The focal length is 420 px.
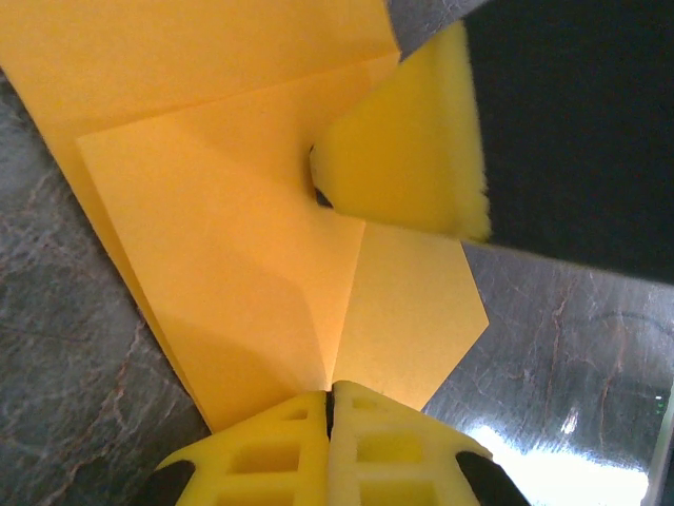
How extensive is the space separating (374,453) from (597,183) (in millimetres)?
57

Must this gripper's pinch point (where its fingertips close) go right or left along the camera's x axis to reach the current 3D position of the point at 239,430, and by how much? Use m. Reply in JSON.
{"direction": "left", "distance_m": 0.017}

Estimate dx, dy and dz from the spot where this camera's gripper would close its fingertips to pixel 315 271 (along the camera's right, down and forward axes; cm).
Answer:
(-0.5, -3.1, 0.3)

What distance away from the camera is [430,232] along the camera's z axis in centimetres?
7.0

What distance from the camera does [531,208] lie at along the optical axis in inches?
2.51

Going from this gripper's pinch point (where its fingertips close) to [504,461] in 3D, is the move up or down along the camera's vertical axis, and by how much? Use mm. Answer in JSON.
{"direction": "down", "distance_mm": 39}

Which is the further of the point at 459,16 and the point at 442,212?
the point at 459,16

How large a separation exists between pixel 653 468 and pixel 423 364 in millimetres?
233

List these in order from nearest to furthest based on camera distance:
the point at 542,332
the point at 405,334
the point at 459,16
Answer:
the point at 405,334 → the point at 459,16 → the point at 542,332

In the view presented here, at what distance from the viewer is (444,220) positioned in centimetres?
6.8

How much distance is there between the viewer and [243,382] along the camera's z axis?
84 mm

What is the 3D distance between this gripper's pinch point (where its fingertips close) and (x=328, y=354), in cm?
1.2

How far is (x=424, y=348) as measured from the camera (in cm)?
12.1

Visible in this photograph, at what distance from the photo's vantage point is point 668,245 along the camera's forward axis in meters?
0.060

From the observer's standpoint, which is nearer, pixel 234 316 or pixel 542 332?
pixel 234 316

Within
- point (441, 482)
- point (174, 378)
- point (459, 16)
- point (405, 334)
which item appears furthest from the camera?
point (459, 16)

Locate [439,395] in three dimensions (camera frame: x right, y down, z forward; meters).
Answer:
(0.033, 0.043, 0.125)

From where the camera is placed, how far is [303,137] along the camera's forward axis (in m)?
0.096

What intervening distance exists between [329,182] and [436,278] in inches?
2.21

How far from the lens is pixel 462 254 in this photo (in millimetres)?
137

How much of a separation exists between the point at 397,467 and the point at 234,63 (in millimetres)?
81

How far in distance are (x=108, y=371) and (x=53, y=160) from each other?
0.118 ft

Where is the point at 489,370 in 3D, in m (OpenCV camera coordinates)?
(0.055, 0.040, 0.143)

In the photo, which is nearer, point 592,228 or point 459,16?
point 592,228

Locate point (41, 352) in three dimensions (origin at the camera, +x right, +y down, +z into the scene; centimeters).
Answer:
(-4.5, 1.5, 6.4)

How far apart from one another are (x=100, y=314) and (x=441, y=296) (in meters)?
0.094

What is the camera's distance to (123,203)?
71 millimetres
